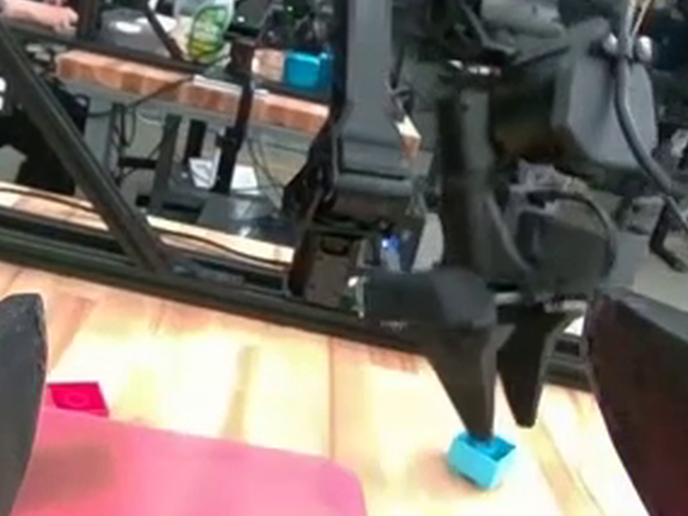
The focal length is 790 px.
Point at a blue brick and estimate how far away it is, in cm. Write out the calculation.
Position in the image: (483, 461)
Endpoints: (453, 440), (505, 471)
Apparent span = sqrt((505 - 453)**2 + (471 - 440)**2) = 61 px
True span ~ 3.5 cm
Depth = focal length * true span / apparent span = 790 * 3.5 / 61 = 45.3 cm
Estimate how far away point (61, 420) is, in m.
0.362
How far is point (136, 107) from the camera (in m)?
1.659
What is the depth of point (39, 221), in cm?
70.4
